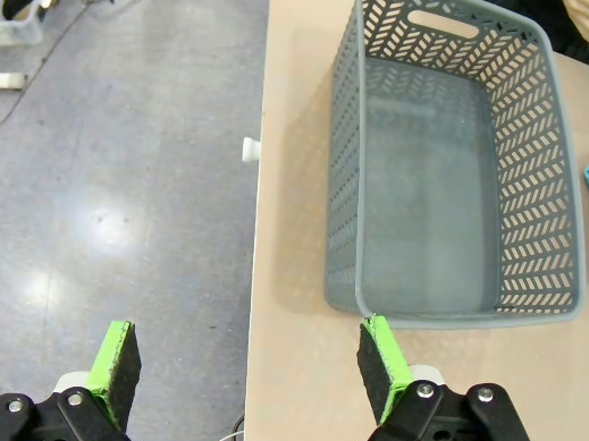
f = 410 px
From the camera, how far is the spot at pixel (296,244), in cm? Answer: Looks like 39.1 cm.
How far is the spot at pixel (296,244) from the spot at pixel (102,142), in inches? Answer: Best guess: 42.8 in.
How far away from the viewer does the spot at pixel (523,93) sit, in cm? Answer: Depth: 39.3 cm.
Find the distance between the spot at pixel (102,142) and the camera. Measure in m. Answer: 1.233 m or so.
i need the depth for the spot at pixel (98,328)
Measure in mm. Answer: 1118 mm or so.
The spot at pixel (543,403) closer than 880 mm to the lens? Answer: Yes.
